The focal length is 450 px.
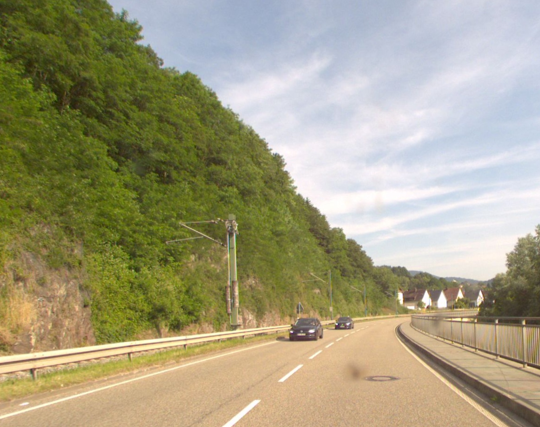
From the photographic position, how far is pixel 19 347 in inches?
817

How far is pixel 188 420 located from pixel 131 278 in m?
28.1

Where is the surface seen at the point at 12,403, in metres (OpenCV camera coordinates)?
(-4.47, 3.33, 8.35)

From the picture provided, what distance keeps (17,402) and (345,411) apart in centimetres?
592

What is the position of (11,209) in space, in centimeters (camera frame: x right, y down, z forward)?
(-1212, 13, 2481)

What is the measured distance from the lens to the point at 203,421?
255 inches

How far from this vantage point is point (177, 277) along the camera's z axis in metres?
40.1

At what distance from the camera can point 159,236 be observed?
123 ft

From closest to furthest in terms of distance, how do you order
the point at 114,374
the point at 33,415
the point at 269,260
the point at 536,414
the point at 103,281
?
the point at 536,414, the point at 33,415, the point at 114,374, the point at 103,281, the point at 269,260

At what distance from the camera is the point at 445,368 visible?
11683 mm

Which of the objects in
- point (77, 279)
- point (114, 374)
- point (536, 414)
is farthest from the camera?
point (77, 279)

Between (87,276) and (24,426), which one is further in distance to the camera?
(87,276)

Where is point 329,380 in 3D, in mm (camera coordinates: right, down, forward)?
(1400, 3830, 10088)

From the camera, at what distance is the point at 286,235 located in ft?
249

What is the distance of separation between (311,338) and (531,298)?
1674 inches

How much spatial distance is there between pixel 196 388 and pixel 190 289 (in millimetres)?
29707

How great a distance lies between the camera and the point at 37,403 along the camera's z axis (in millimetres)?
8470

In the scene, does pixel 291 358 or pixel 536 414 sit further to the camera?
pixel 291 358

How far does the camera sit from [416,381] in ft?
31.2

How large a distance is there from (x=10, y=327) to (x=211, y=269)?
87.6 ft

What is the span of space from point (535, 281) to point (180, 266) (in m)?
38.3

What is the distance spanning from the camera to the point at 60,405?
824 cm

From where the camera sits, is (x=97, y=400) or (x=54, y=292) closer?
(x=97, y=400)
